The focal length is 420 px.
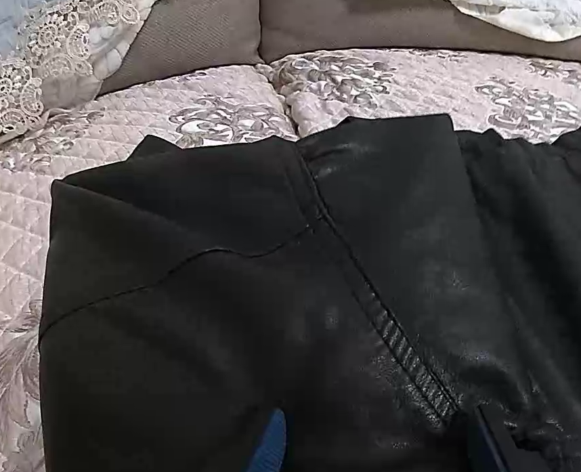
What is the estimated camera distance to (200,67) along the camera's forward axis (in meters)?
0.474

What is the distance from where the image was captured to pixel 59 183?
20.0cm

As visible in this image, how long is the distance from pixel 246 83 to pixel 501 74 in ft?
0.985

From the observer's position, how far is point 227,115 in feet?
1.204

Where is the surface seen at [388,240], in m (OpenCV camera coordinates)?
(0.033, 0.001, 0.141)

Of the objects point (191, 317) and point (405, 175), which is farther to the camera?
point (405, 175)

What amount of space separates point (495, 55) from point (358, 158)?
1.537 ft

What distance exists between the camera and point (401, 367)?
0.374ft

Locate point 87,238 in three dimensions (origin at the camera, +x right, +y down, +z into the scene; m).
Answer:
(-0.089, -0.002, 0.167)

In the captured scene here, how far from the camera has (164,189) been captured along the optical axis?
0.566 feet

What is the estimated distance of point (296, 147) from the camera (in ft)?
0.597

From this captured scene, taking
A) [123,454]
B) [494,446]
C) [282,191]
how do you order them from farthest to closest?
[282,191], [123,454], [494,446]

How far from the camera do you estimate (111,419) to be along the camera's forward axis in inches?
4.39

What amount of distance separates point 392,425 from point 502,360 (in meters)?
0.042

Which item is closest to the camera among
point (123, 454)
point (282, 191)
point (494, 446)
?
point (494, 446)

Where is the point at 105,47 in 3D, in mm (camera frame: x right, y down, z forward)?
(-207, -207, 389)

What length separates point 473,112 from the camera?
353 mm

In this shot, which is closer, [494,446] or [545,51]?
[494,446]

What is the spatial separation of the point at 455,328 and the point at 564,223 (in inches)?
4.38

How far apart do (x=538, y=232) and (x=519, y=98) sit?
0.281 m

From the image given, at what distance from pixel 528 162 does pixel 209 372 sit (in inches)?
8.54

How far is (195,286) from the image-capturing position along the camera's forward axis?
138mm

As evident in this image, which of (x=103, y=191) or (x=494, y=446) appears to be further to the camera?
(x=103, y=191)
